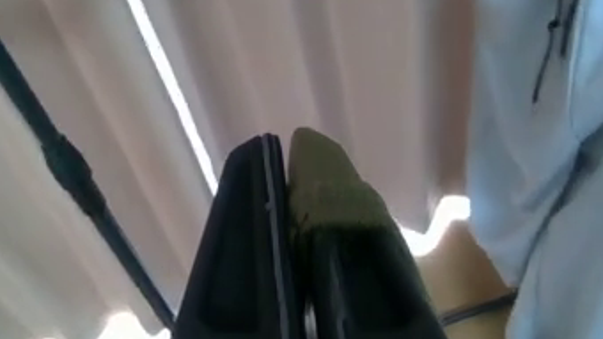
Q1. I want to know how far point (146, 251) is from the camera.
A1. 1047 millimeters

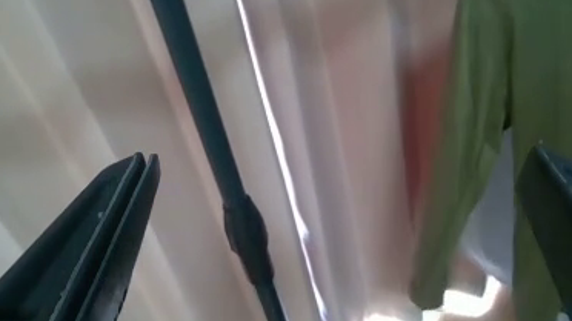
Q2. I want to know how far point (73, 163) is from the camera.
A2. 674 millimeters

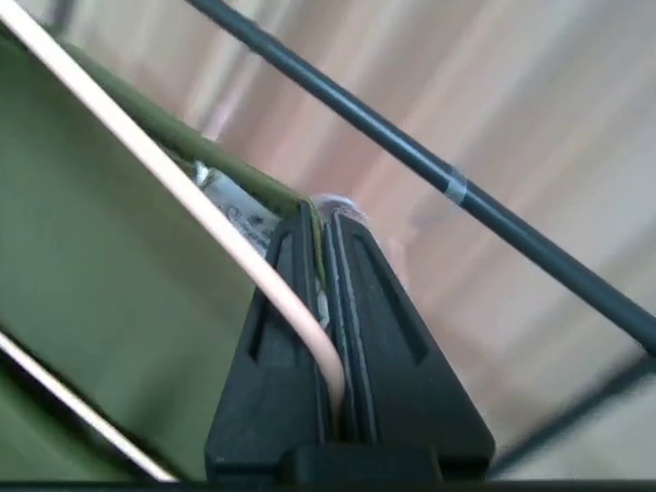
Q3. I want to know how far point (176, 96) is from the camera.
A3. 736 millimeters

